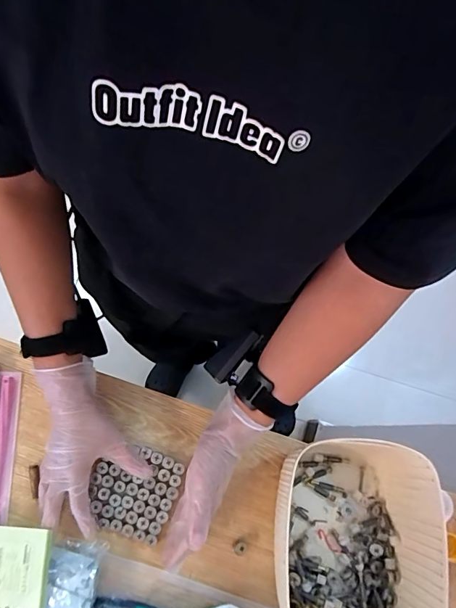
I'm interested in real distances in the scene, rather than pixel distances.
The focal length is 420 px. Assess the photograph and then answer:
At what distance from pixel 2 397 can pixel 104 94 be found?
1.300ft

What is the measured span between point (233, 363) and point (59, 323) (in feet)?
0.61

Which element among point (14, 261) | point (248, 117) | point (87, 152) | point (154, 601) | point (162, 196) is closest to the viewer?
point (248, 117)

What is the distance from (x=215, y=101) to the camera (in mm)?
228

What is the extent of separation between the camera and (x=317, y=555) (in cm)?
46.9

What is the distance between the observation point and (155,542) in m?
0.45

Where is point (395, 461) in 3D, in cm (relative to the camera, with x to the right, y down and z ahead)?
(18.6, 17.9, 48.1)

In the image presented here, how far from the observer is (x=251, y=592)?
0.45 meters

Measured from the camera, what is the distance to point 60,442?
0.42 metres

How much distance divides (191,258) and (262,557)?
36.1 cm

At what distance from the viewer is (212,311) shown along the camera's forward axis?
44.4 centimetres

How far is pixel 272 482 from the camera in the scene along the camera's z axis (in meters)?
0.49

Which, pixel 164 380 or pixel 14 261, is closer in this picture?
pixel 14 261

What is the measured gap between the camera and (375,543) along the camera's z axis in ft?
1.57

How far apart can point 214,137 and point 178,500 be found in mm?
394

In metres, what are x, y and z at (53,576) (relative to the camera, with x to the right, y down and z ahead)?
(-0.189, 0.294, 0.401)

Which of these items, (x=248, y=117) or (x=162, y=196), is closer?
(x=248, y=117)

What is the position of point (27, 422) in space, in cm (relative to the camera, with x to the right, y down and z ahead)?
(-25.0, 14.6, 47.7)

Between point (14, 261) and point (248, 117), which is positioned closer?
point (248, 117)

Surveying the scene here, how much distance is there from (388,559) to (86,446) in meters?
0.36

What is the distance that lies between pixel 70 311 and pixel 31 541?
0.26m

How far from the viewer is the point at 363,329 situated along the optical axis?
37.9cm

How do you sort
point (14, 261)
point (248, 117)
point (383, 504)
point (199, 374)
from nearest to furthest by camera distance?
point (248, 117), point (14, 261), point (383, 504), point (199, 374)
